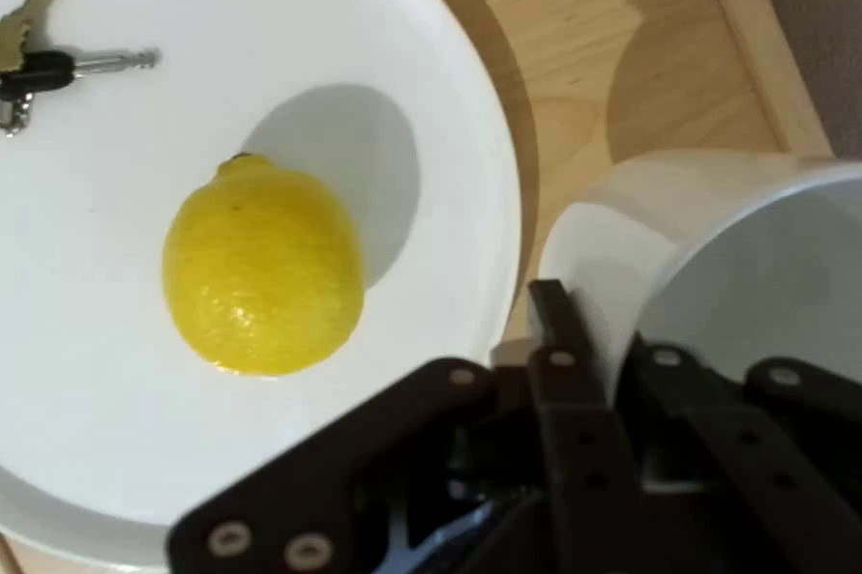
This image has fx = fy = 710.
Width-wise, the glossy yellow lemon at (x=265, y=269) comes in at 7 cm.
